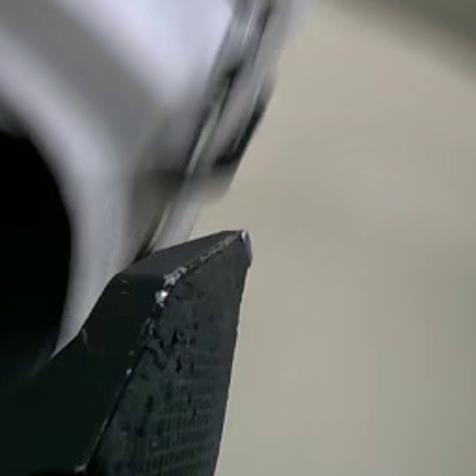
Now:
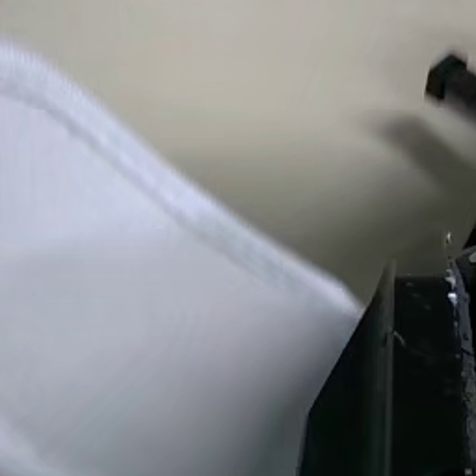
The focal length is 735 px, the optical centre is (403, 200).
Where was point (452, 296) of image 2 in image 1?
on the gripper
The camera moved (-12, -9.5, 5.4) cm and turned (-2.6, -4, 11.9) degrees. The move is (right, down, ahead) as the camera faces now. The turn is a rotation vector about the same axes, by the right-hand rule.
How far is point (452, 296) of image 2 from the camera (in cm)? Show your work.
In image 1: it moves with the camera, so can't triangulate
Depth ≈ 7.5 cm
